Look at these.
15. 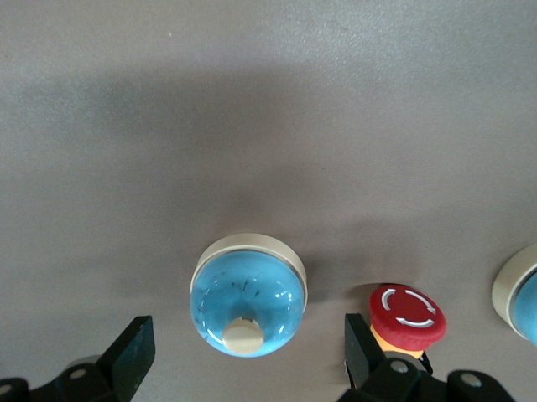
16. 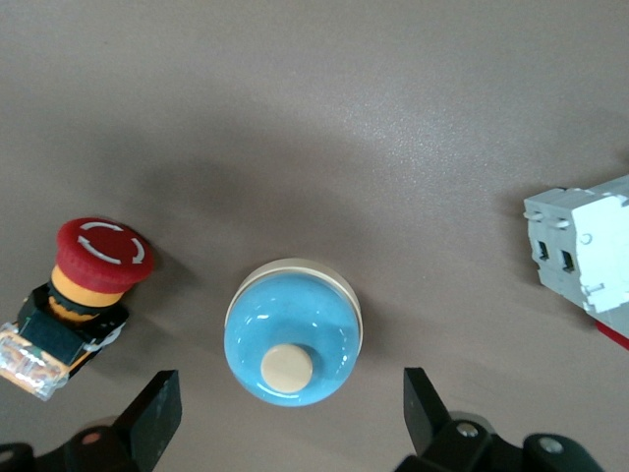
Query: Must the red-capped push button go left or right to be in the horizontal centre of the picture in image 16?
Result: right
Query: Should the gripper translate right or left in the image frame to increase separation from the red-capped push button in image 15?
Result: left
